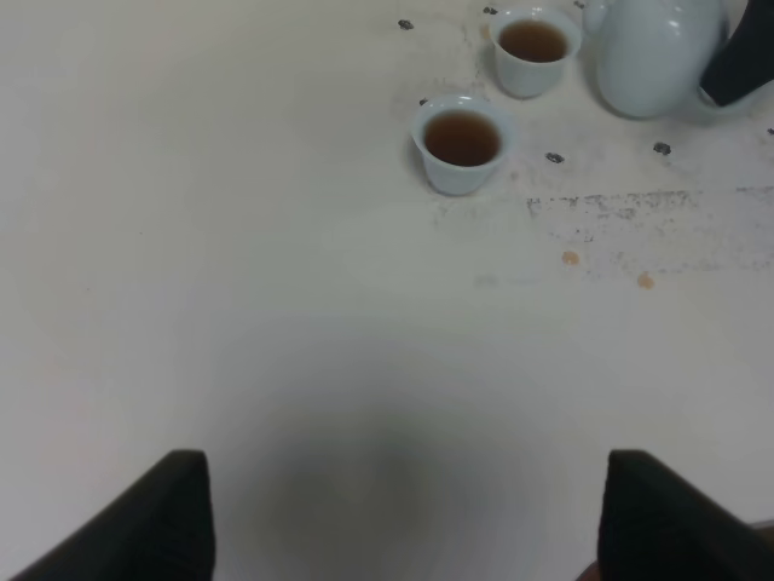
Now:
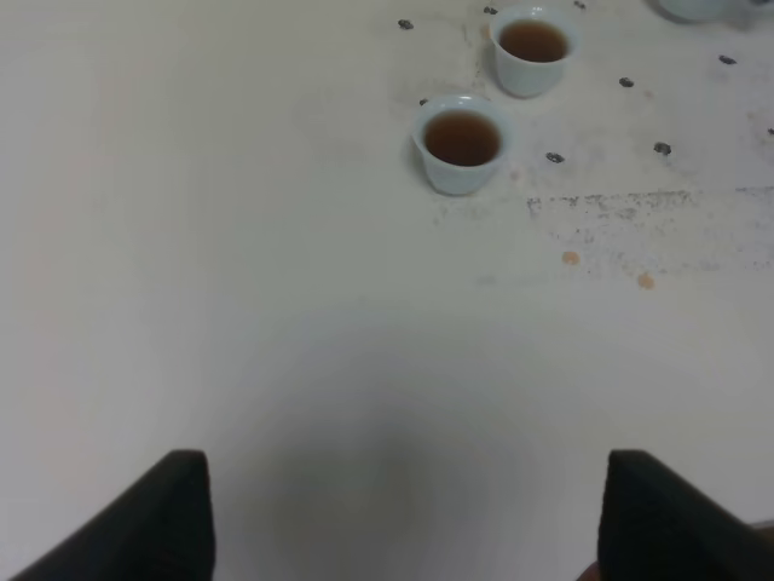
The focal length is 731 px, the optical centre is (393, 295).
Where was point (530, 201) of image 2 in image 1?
[530, 201]
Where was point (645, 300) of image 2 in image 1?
[645, 300]
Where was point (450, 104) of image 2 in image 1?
[450, 104]
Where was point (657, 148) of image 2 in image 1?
[656, 148]
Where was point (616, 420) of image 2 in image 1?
[616, 420]
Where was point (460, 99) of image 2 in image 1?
[459, 100]
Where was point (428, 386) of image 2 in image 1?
[428, 386]
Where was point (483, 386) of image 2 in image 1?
[483, 386]
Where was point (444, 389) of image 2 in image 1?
[444, 389]
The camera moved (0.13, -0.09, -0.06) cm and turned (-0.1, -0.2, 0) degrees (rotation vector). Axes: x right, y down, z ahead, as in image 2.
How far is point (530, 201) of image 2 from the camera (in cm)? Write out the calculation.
Match in image 1: (530, 201)
Lens distortion: small
Corrected for the turn = (530, 201) rotated by (0.1, 0.2, 0) degrees = (533, 200)
Shift in x = 533 − 530 = 3 px, too small to triangulate
Depth ≈ 42.7 cm
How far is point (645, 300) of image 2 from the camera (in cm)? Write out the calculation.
Match in image 1: (645, 300)
Lens distortion: small
Corrected for the turn = (645, 300) rotated by (0.1, 0.2, 0) degrees = (648, 299)
Shift in x = 648 − 645 = 3 px, too small to triangulate
Depth ≈ 39.3 cm
